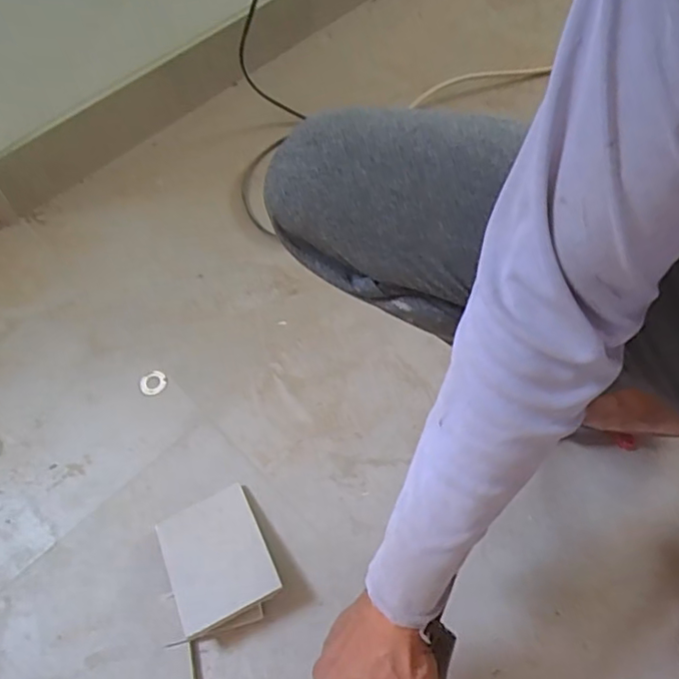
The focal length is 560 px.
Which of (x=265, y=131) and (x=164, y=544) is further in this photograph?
(x=265, y=131)

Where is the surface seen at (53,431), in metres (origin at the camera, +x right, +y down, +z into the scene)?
(-0.316, 0.101, 0.622)

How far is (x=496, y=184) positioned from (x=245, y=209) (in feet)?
1.535

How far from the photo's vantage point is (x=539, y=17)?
3.343 ft

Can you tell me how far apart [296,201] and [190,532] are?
0.361 meters

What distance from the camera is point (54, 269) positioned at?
71.7cm

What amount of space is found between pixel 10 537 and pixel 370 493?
0.369 m

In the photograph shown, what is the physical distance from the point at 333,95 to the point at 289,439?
63.8 cm

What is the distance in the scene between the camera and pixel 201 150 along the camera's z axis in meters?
0.816

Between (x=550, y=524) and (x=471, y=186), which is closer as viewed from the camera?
(x=471, y=186)

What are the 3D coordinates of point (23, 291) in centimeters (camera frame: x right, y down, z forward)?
(-39.5, -5.9, 70.3)

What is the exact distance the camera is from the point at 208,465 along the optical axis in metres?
0.603

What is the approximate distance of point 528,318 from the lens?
315 mm

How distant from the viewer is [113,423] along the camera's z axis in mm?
628

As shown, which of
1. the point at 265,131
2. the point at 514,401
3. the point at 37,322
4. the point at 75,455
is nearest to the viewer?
the point at 514,401

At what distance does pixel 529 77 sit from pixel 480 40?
0.171 m

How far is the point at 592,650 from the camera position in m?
0.514

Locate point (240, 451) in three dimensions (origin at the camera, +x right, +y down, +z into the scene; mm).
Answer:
(-108, 122, 613)

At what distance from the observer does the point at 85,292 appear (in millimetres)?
704

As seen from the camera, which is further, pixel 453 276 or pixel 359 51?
pixel 359 51

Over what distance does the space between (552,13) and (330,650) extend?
108.4 cm

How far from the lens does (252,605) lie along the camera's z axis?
517mm

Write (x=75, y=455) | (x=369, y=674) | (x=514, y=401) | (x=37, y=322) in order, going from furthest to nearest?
(x=37, y=322) > (x=75, y=455) > (x=369, y=674) > (x=514, y=401)
